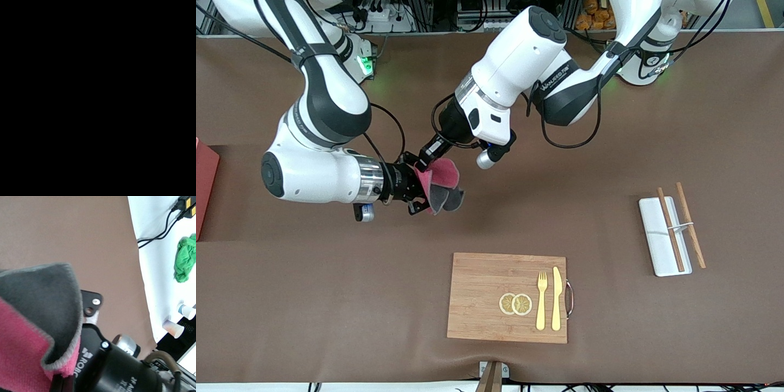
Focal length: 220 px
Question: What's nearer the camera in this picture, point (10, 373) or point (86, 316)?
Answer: point (10, 373)

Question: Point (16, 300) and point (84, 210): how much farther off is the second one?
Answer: 0.403 m

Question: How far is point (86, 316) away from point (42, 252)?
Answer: 0.368 m

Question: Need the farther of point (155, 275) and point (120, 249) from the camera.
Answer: point (155, 275)

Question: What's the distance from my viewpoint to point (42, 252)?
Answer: 0.547 m

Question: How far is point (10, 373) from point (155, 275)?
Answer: 0.860 m

